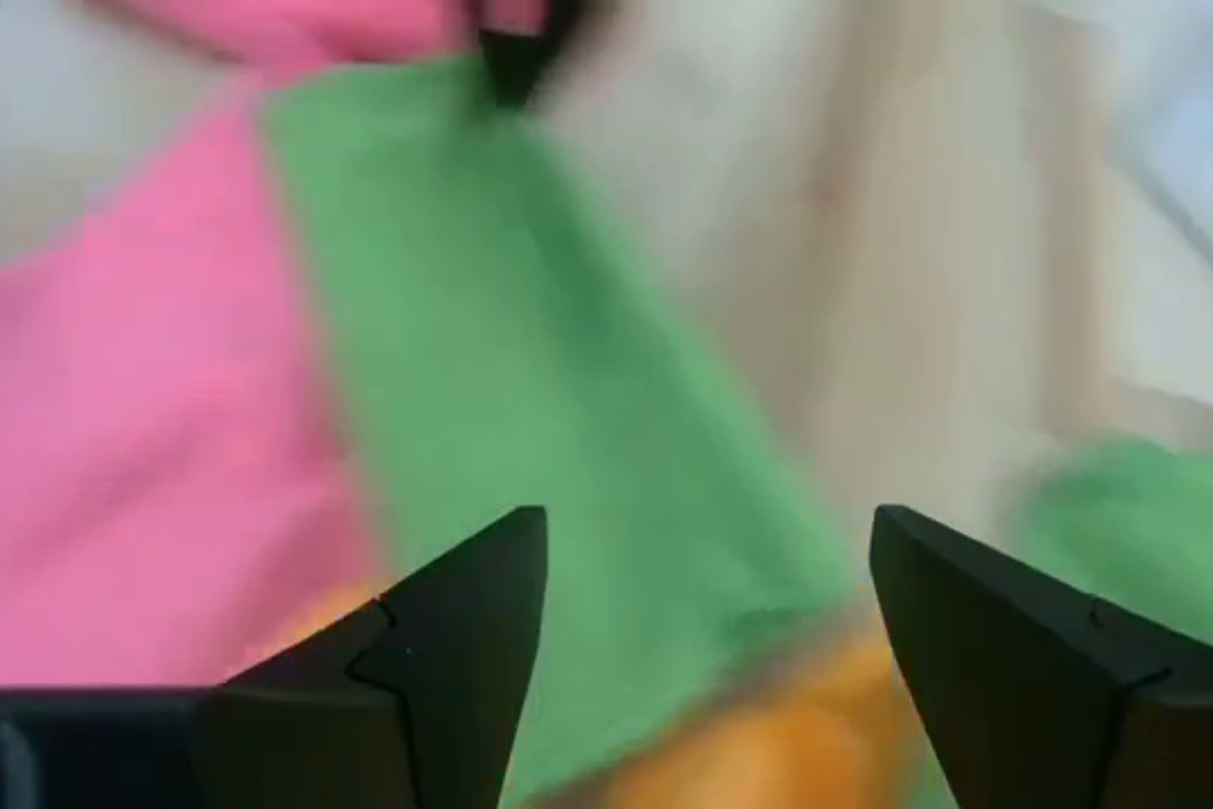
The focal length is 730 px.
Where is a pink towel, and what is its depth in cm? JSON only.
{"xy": [156, 531], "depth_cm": 18.2}
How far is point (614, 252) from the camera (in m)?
0.220
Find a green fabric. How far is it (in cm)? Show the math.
Pixel: (535, 392)
Edges: (364, 466), (678, 315)
Apparent size = sqrt((678 - 364)**2 + (466 - 315)**2) = 348 px
Actual size ~ 9.3 cm
Depth = focal length * actual size / apparent size = 730 * 9.3 / 348 = 19.5 cm
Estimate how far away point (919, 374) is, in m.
0.224
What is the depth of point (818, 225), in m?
0.247
